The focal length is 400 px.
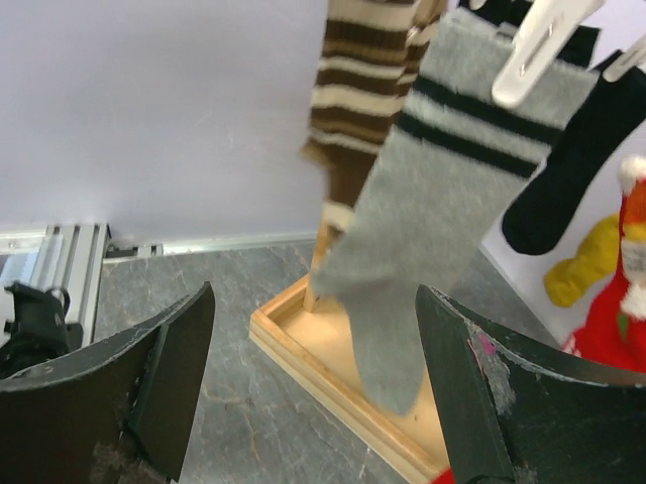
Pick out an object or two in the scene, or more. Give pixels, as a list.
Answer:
- red sock (628, 313)

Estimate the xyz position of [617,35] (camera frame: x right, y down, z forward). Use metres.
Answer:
(0.433, -0.303, 0.571)

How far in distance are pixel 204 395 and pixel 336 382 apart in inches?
6.52

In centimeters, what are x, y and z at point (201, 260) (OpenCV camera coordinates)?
(-20.1, 3.0, 66.1)

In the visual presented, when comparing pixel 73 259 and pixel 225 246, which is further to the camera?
pixel 225 246

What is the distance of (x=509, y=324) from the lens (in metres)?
0.675

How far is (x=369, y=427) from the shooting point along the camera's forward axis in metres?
0.467

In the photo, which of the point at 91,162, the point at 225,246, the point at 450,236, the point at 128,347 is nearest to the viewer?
the point at 128,347

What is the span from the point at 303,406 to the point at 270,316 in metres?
0.126

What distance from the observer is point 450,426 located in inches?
4.43

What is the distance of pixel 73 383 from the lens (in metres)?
0.065

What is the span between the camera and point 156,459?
0.095 meters

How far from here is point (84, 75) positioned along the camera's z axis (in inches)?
20.42

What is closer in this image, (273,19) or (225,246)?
(273,19)

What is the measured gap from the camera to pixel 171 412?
0.104 meters

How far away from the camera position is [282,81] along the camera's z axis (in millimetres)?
603

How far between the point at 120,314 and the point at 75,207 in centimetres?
21.9

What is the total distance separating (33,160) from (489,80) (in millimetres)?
630
